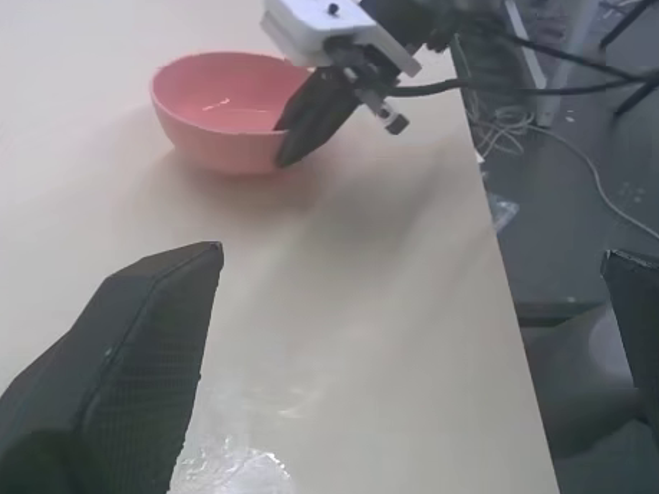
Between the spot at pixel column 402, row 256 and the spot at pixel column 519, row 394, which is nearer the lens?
The spot at pixel column 519, row 394
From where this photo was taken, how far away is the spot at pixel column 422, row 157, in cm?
About 46.5 cm
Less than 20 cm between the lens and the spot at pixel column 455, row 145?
No
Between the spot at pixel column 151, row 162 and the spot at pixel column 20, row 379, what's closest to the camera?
The spot at pixel column 20, row 379
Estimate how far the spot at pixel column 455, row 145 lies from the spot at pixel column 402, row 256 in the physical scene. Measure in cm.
About 13.6 cm
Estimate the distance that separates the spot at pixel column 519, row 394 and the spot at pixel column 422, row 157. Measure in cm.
About 21.6 cm
